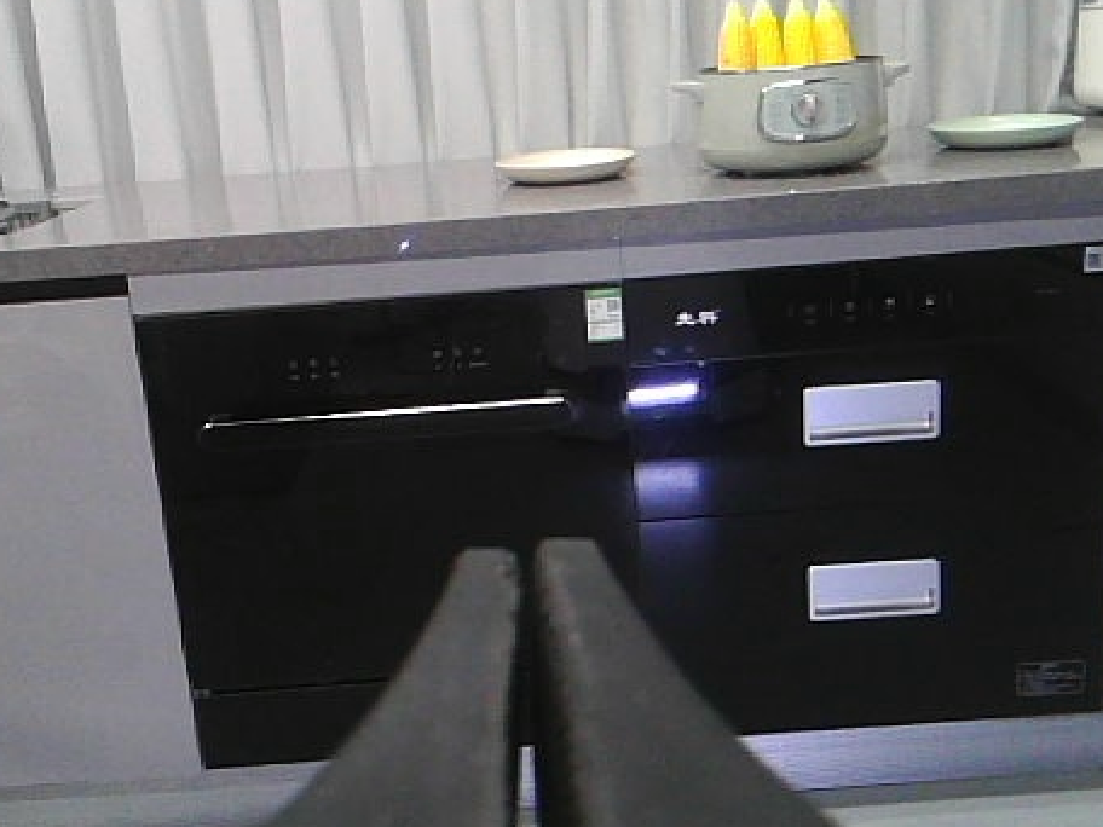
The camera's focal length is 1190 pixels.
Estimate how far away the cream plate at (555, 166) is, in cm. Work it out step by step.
Physical span ≈ 18.3 cm
Edge pixels: (497, 166), (627, 166)
Span in pixels = 627 − 497 = 130 px
Distance = focal length × physical span ÷ span in pixels = 1190 × 18.3 ÷ 130 = 167.5 cm
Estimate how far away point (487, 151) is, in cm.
201.5
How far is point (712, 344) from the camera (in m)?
1.437
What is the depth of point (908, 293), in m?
1.420
